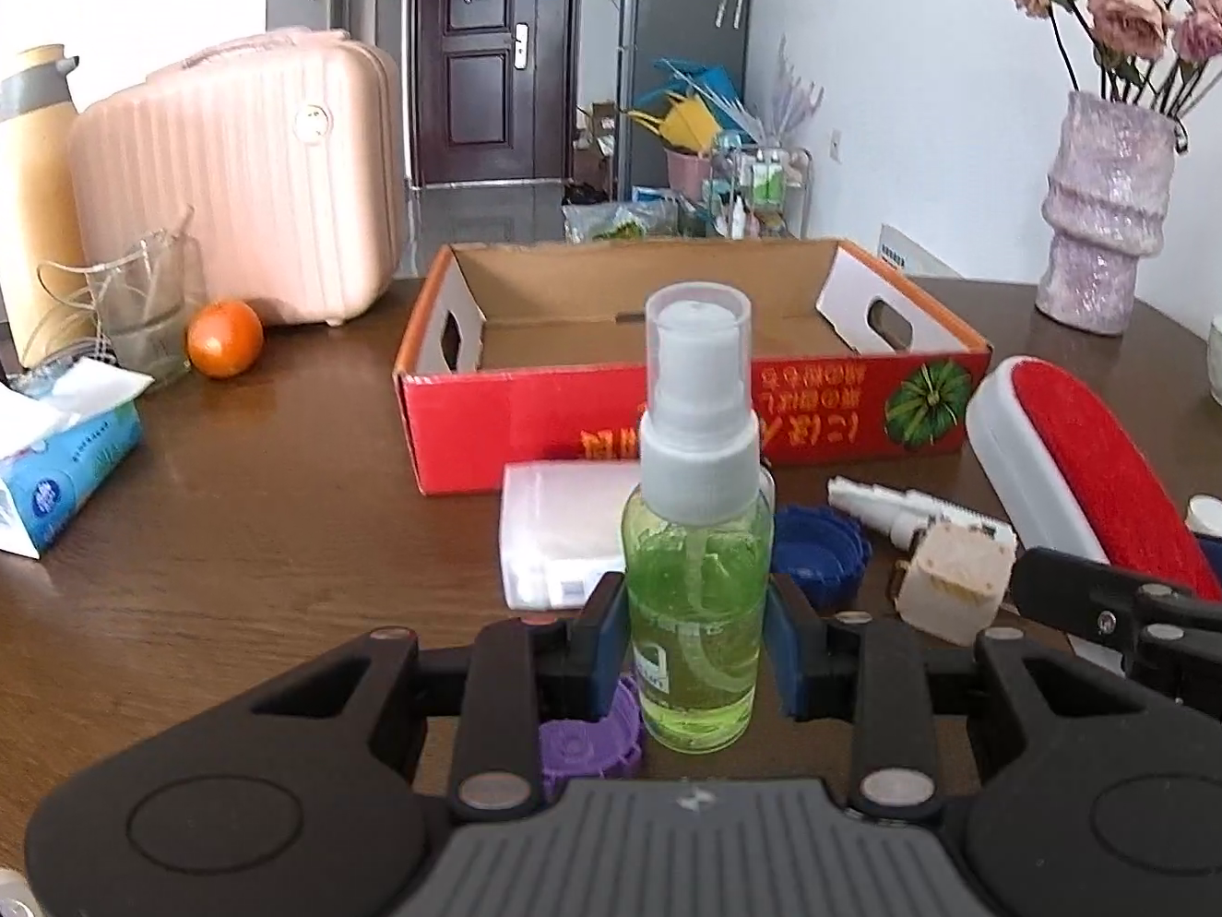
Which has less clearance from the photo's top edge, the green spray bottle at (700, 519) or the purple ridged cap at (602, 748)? the green spray bottle
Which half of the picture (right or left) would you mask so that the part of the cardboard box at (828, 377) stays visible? left
